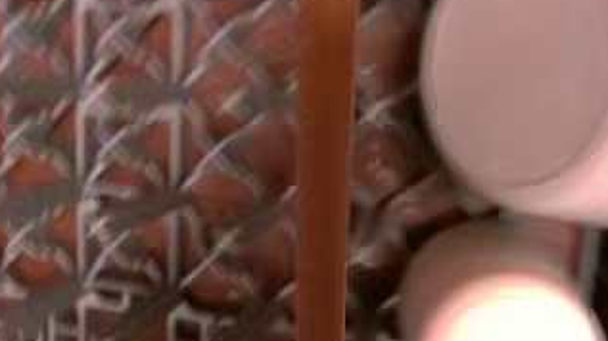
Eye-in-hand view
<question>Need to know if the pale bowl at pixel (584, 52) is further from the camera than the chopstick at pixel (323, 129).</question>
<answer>Yes</answer>
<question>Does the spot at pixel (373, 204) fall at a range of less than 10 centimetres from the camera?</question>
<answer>No</answer>
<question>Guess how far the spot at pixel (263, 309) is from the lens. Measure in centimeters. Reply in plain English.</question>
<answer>It's 32.1 centimetres away.</answer>
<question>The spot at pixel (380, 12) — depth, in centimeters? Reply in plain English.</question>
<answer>Looks like 29.2 centimetres.</answer>
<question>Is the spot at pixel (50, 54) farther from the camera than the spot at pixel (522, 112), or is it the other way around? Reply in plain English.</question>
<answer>The spot at pixel (50, 54) sits farther back.</answer>
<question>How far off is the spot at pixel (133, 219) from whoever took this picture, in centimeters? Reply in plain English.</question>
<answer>Somewhere near 32.7 centimetres.</answer>
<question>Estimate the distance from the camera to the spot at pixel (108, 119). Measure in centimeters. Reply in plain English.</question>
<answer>I'd say 32.4 centimetres.</answer>
